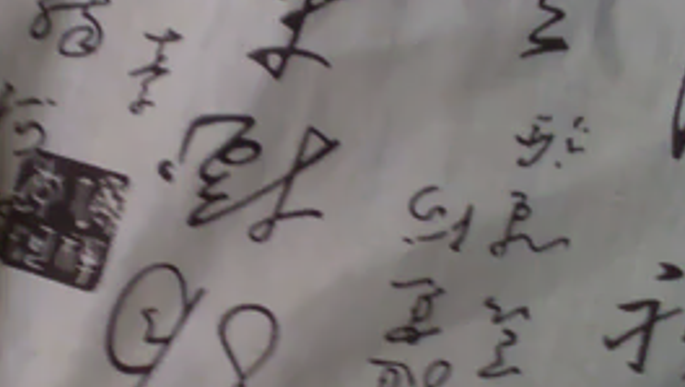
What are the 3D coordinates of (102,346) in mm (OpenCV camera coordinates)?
(-60, 38, 286)

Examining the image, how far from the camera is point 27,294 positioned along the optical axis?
0.286 meters

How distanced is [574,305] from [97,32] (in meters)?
0.136

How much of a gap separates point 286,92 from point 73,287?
7.2 cm

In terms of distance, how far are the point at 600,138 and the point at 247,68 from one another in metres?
0.088

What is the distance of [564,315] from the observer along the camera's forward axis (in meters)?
0.292

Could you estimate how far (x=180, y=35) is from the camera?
295 millimetres

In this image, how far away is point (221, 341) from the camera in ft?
0.944

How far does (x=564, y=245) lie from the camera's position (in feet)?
0.964

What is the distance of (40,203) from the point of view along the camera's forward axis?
0.289 m

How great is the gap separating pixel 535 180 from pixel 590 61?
0.032 m

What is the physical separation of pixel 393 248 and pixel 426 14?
0.058 metres

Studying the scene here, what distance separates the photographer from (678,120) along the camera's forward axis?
0.299 metres

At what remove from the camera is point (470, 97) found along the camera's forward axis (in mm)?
297

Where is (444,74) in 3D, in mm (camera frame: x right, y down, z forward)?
(25, -29, 297)

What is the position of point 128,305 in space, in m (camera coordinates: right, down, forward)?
(-0.053, 0.028, 0.287)

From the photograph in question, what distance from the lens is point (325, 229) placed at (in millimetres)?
292

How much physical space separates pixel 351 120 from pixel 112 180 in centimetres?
6.1
